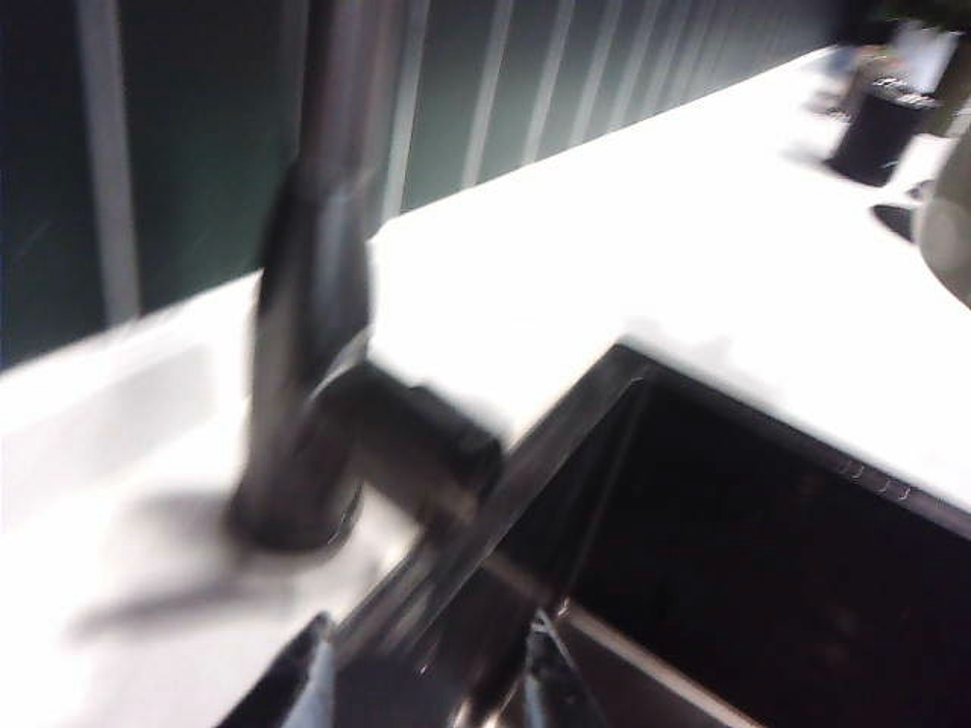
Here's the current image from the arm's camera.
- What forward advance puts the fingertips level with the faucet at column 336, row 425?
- Around 11.4 cm forward.
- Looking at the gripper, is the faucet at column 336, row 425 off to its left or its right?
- Easy: left.
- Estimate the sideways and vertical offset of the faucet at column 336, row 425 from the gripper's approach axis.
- Shift 4.2 cm left and 4.1 cm down.
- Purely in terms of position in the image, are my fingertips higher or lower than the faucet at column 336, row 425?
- The fingertips are lower in the image.
